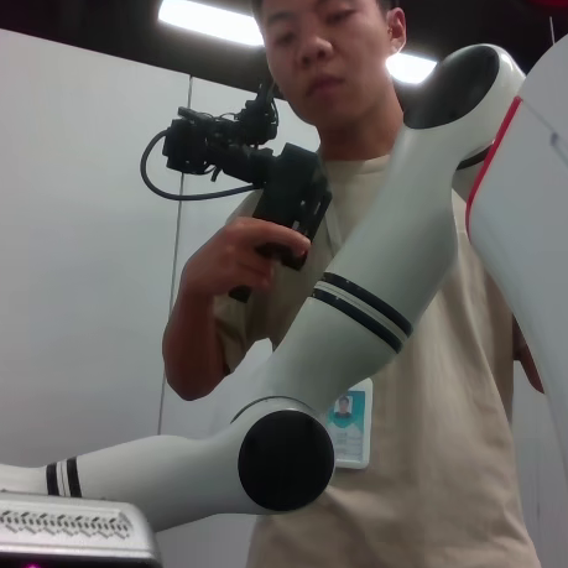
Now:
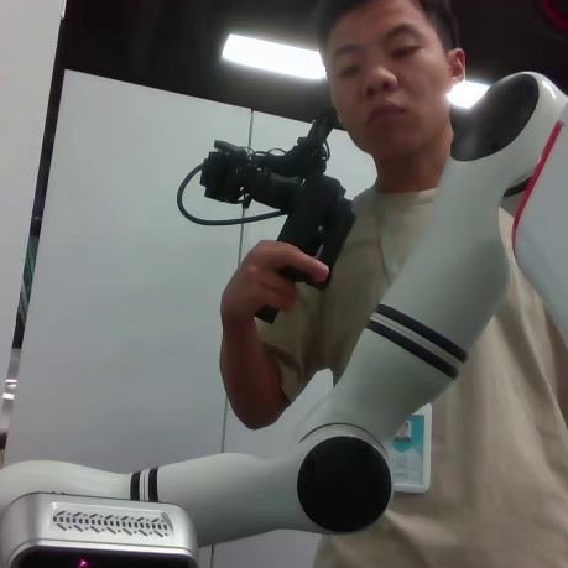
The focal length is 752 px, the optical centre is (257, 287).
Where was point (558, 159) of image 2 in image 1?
[516, 135]
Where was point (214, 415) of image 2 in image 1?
[151, 391]
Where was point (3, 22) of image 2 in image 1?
out of view
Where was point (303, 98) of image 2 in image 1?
[243, 64]
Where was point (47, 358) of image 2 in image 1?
out of view
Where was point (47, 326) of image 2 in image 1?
out of view
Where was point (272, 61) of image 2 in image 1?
[210, 25]
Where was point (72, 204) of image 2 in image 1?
[1, 170]
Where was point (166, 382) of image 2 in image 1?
[102, 356]
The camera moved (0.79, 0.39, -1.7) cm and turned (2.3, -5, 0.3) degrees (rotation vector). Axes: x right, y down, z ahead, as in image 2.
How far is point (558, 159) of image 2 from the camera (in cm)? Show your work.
Match in image 1: (516, 135)
Lens distortion: small
Corrected for the turn = (516, 135) rotated by (-2.3, 5, -0.3) degrees = (589, 160)
Parallax in x = 589 - 558 = 31 px
Pixels from centre = 589 - 257 = 332 px
Depth = (focal length * move right - pixels from centre * move ahead) / parallax = (752 * 0.79 - 332 * (-1.7)) / 31 = (594.08 - (-564.4)) / 31 = 1158.48 / 31 = 37.4 cm
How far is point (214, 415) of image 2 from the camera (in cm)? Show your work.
Match in image 1: (151, 391)
Lens distortion: small
Corrected for the turn = (151, 391) rotated by (-2.3, 5, -0.3) degrees = (217, 421)
Parallax in y = 421 - 415 = 6 px, too small to triangulate
Depth by eye: about 124.4 cm
